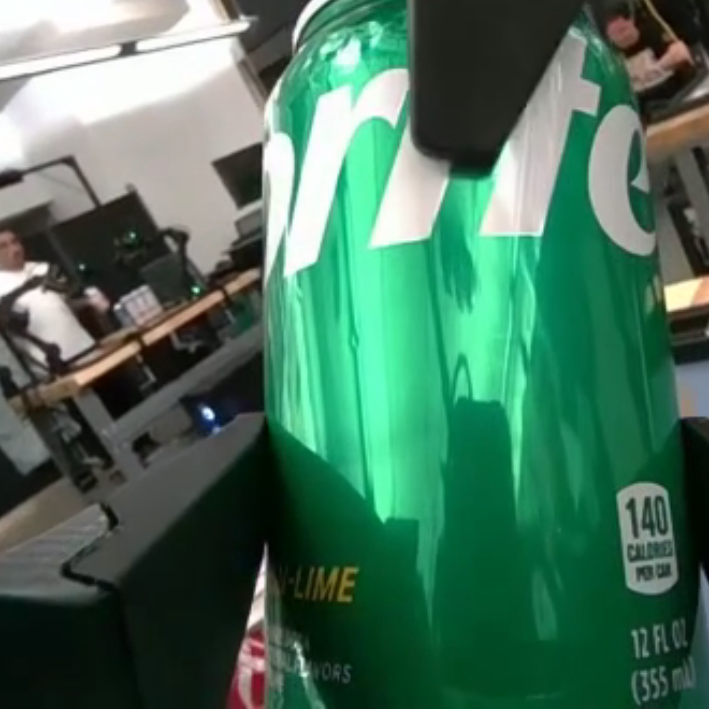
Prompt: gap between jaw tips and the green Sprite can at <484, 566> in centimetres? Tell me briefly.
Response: roughly 2.8 centimetres

